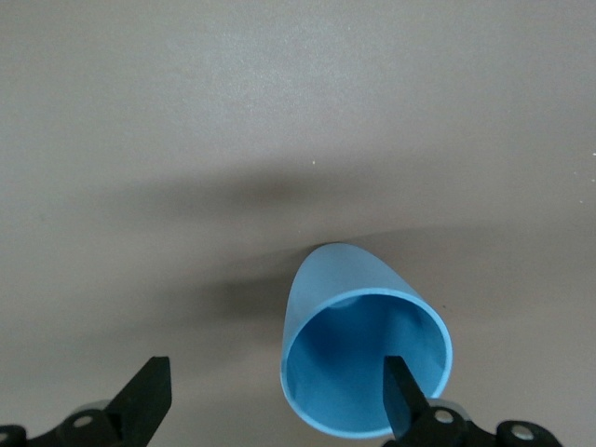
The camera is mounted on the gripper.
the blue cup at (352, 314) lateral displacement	Right 0.047 m
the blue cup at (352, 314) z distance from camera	0.256 m
